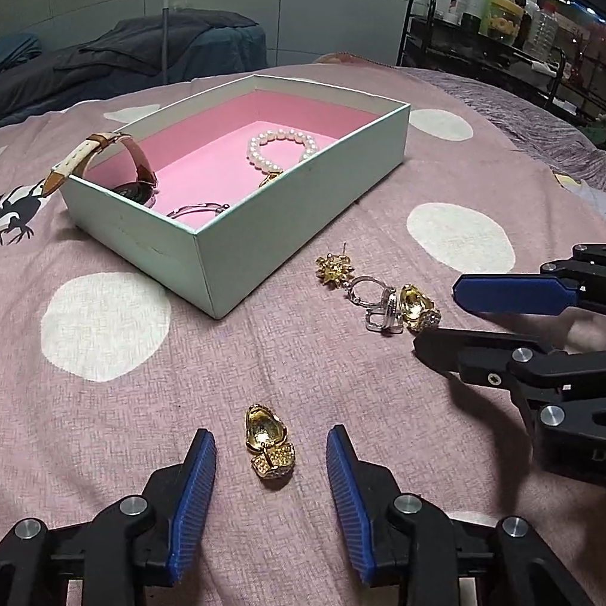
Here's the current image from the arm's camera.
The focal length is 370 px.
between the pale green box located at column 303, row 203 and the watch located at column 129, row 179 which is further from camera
The watch

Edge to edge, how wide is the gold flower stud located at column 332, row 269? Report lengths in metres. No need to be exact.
0.02 m

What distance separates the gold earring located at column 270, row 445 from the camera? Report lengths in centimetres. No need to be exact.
12 cm

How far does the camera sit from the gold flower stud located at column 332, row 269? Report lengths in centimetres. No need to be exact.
17 cm

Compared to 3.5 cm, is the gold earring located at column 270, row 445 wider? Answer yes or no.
No

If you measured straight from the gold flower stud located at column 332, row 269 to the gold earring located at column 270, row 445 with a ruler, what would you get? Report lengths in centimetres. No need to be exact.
9 cm

